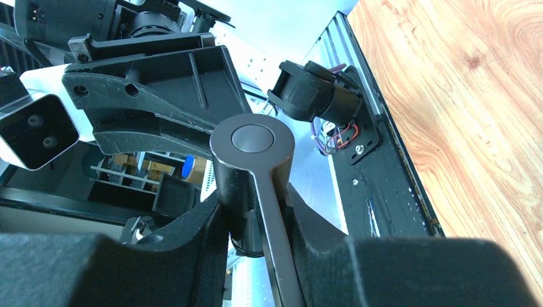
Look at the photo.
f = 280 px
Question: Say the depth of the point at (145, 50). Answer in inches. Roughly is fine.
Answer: 7

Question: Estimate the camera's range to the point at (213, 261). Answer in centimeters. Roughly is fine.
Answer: 9

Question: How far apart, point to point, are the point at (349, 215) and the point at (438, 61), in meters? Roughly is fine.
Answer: 0.24

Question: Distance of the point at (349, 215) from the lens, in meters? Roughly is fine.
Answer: 0.42

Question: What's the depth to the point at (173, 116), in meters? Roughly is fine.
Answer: 0.16

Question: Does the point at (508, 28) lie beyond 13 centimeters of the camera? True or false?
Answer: True

